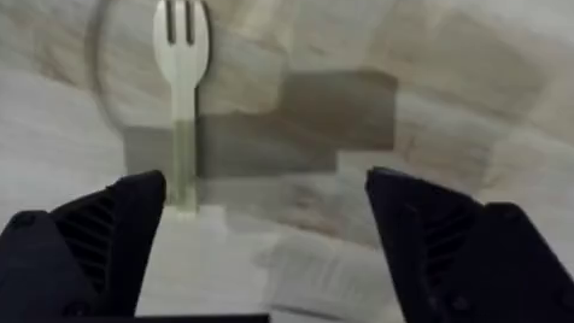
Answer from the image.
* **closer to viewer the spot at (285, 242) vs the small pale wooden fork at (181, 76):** the small pale wooden fork at (181, 76)
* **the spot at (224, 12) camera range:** 7.9 in
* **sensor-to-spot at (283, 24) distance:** 8.1 in
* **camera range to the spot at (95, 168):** 9.0 in
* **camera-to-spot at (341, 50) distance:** 8.3 in
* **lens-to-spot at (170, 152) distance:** 9.0 in
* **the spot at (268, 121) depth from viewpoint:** 8.8 in
